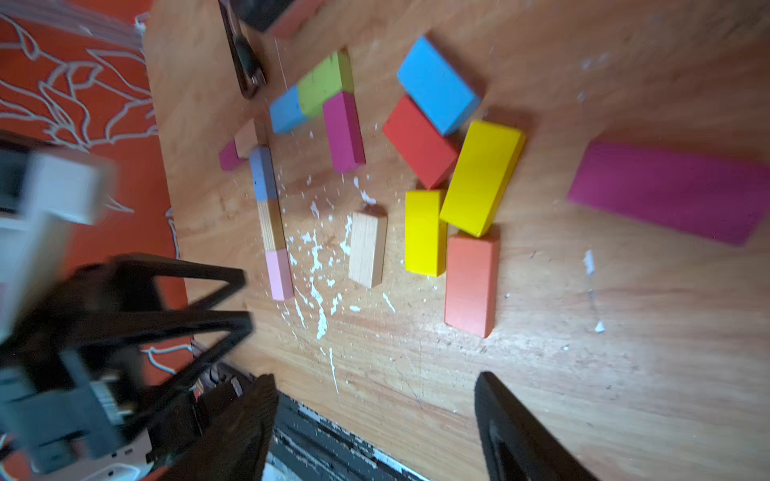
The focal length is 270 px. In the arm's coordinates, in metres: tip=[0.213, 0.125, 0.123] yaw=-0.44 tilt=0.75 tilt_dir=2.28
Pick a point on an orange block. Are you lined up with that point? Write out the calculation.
Orange block: at (471, 254)
Going straight down, the gripper lands at: (484, 296)
Offset right in the picture ≈ -0.010 m
Offset up in the picture ≈ 0.024 m
Picture right, in the arm's axes = (cos(yaw), sin(yaw)) = (cos(-0.44), sin(-0.44)) = (0.905, -0.426)
Picture up, in the arm's axes = (-sin(yaw), cos(yaw)) = (0.426, 0.905)
Move = offset right · picture right + offset up · picture up = -0.010 · (0.905, -0.426) + 0.024 · (0.426, 0.905) = (0.001, 0.026) m
Goal = tip + move = (0.213, 0.125) + (0.001, 0.026) = (0.214, 0.151) m
Distance to move = √(0.001² + 0.026²) = 0.026 m
Lined up (within 0.02 m)? 0.026 ≥ 0.02, so no
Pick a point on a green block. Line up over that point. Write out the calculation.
Green block: at (327, 81)
Going straight down, the gripper lands at: (484, 296)
Offset right in the picture ≈ -0.148 m
Offset up in the picture ≈ 0.149 m
Picture right, in the arm's axes = (cos(yaw), sin(yaw)) = (cos(-0.44), sin(-0.44)) = (0.905, -0.426)
Picture up, in the arm's axes = (-sin(yaw), cos(yaw)) = (0.426, 0.905)
Move = offset right · picture right + offset up · picture up = -0.148 · (0.905, -0.426) + 0.149 · (0.426, 0.905) = (-0.070, 0.198) m
Goal = tip + move = (0.213, 0.125) + (-0.070, 0.198) = (0.143, 0.323) m
Distance to move = √((-0.070)² + 0.198²) = 0.210 m
Lined up to begin with (within 0.02 m)? 0.210 ≥ 0.02, so no
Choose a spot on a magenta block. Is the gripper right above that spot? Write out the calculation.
Magenta block: at (341, 114)
Going straight down, the gripper lands at: (484, 296)
Offset right in the picture ≈ -0.132 m
Offset up in the picture ≈ 0.120 m
Picture right, in the arm's axes = (cos(yaw), sin(yaw)) = (cos(-0.44), sin(-0.44)) = (0.905, -0.426)
Picture up, in the arm's axes = (-sin(yaw), cos(yaw)) = (0.426, 0.905)
Move = offset right · picture right + offset up · picture up = -0.132 · (0.905, -0.426) + 0.120 · (0.426, 0.905) = (-0.068, 0.165) m
Goal = tip + move = (0.213, 0.125) + (-0.068, 0.165) = (0.145, 0.290) m
Distance to move = √((-0.068)² + 0.165²) = 0.178 m
Lined up (within 0.02 m)? 0.178 ≥ 0.02, so no
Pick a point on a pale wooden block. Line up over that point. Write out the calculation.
Pale wooden block: at (370, 223)
Going straight down, the gripper lands at: (484, 296)
Offset right in the picture ≈ -0.100 m
Offset up in the picture ≈ 0.035 m
Picture right, in the arm's axes = (cos(yaw), sin(yaw)) = (cos(-0.44), sin(-0.44)) = (0.905, -0.426)
Picture up, in the arm's axes = (-sin(yaw), cos(yaw)) = (0.426, 0.905)
Move = offset right · picture right + offset up · picture up = -0.100 · (0.905, -0.426) + 0.035 · (0.426, 0.905) = (-0.076, 0.074) m
Goal = tip + move = (0.213, 0.125) + (-0.076, 0.074) = (0.137, 0.199) m
Distance to move = √((-0.076)² + 0.074²) = 0.106 m
Lined up to begin with (within 0.02 m)? 0.106 ≥ 0.02, so no
